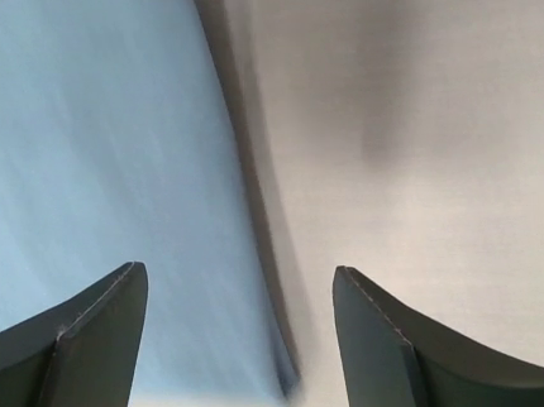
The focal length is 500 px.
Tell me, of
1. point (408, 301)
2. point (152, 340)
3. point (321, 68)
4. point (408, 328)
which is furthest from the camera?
point (152, 340)

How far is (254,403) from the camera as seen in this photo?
0.260m

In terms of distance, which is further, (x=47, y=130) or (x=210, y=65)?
(x=47, y=130)

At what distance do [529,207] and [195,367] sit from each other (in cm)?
17.7

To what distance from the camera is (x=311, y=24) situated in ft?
0.553

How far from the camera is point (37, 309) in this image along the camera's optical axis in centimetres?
27.6

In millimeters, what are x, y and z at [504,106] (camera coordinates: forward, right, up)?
(163, 74, 31)

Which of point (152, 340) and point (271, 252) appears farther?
point (152, 340)

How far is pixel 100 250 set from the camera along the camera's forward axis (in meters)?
0.243

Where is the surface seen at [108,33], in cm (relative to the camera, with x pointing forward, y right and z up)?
(19.1, -6.4, 6.6)

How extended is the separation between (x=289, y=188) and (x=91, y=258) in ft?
0.378

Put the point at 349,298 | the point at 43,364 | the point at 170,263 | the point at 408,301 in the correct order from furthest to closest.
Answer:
the point at 170,263
the point at 408,301
the point at 349,298
the point at 43,364

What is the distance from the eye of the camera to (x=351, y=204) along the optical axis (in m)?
0.193

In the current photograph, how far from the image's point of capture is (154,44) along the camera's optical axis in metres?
0.188

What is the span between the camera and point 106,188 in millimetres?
225

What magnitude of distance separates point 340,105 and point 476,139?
1.84 inches

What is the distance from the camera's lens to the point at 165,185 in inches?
8.45

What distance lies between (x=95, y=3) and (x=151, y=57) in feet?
0.096

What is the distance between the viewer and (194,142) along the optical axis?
20.1 cm

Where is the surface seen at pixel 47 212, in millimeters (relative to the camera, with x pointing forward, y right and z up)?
(242, -113, -5)

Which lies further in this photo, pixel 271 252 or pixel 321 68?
pixel 271 252

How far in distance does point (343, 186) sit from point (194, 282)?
89 mm

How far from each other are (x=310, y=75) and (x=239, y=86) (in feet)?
0.089
